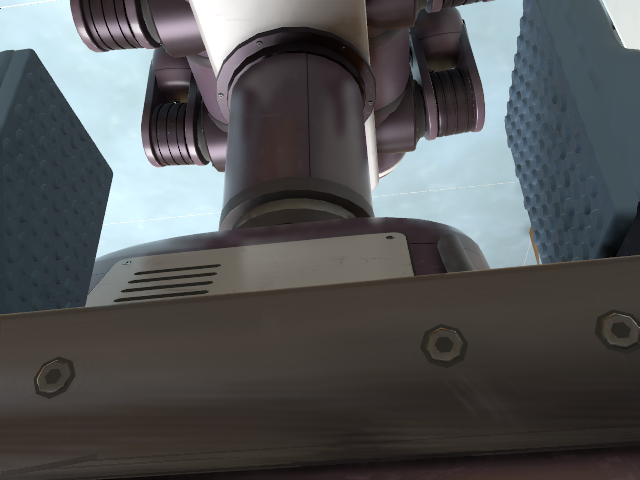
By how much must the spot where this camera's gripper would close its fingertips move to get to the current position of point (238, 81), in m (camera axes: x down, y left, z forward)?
(-0.150, 0.087, 0.568)

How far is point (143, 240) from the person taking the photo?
2064 mm

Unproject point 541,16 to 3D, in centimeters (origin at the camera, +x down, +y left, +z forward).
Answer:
(-3.7, -3.7, 10.2)

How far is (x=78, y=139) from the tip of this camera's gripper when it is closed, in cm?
4.7

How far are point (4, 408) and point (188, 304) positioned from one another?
2.3 cm

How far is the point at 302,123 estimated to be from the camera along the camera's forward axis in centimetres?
61.1

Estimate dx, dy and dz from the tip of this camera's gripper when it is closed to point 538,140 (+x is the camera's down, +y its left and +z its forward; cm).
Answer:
(1.4, -4.6, -1.9)

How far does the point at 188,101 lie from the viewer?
0.899 metres

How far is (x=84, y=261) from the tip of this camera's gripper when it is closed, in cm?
5.6

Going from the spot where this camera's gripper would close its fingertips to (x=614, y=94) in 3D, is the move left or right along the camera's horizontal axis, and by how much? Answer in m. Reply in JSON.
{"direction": "right", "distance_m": 0.049}

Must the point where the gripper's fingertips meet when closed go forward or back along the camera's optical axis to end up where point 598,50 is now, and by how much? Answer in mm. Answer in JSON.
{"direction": "back", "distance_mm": 34}

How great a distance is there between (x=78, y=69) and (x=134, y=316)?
154.8 centimetres

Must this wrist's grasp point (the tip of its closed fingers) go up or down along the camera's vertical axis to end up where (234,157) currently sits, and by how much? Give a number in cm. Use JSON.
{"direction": "up", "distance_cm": 5.4}

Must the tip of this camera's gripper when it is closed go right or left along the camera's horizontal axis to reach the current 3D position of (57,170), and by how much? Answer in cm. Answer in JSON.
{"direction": "left", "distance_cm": 4.6}

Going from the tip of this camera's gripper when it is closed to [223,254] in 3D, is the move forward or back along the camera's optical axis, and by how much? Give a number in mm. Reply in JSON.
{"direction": "forward", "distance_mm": 277}

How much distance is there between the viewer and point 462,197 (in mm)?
1917

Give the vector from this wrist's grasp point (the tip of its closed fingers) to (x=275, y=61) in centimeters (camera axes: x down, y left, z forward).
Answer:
(-16.5, 4.2, 54.1)

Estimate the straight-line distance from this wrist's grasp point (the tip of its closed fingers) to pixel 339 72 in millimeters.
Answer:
574

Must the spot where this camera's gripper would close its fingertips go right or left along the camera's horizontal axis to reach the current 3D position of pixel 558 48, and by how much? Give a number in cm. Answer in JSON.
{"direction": "right", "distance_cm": 4.4}
